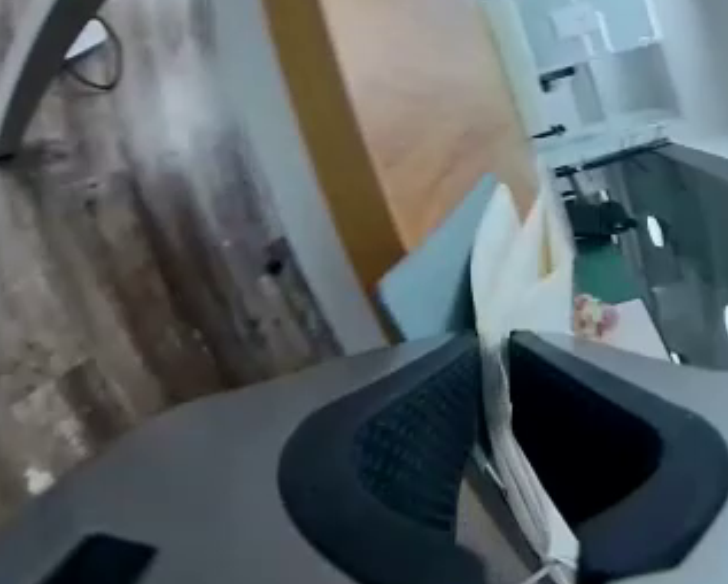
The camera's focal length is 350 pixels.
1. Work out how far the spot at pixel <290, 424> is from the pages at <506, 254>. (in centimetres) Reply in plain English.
The spot at pixel <290, 424> and the pages at <506, 254> are 10.5 cm apart.
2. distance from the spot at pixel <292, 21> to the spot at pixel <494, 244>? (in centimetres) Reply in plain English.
The vector from the spot at pixel <292, 21> to the spot at pixel <494, 244> has a length of 11.6 cm.
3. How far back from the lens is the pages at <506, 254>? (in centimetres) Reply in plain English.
Looking through the camera, the pages at <506, 254> is about 14.0 cm away.
